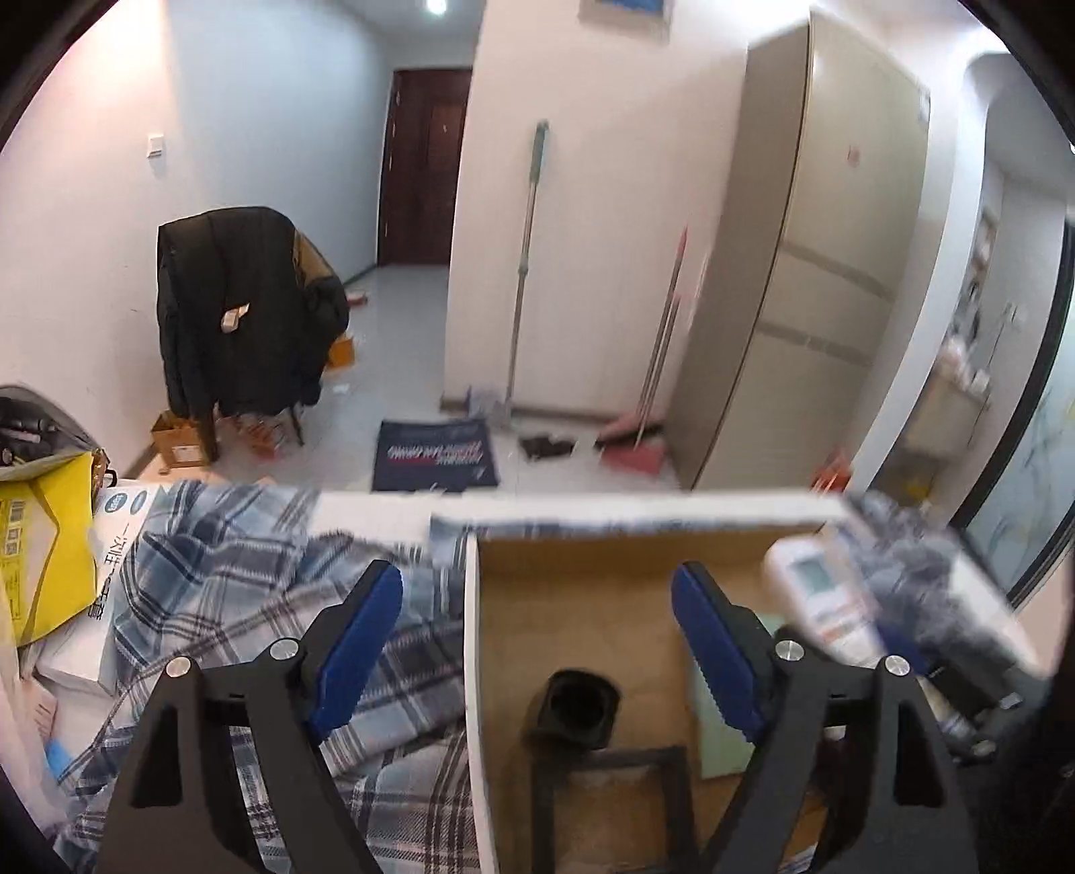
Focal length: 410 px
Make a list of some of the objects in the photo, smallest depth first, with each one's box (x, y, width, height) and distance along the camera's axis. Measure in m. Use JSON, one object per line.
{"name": "light green box", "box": [688, 614, 98, 165], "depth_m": 0.150}
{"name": "cardboard box", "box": [464, 528, 360, 344], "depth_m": 0.208}
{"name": "black jacket", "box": [157, 207, 192, 212], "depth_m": 0.912}
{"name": "dark doormat", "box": [372, 420, 127, 73], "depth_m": 1.466}
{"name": "green mop", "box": [468, 120, 81, 310], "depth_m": 1.646}
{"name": "cardboard box", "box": [327, 333, 29, 37], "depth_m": 1.870}

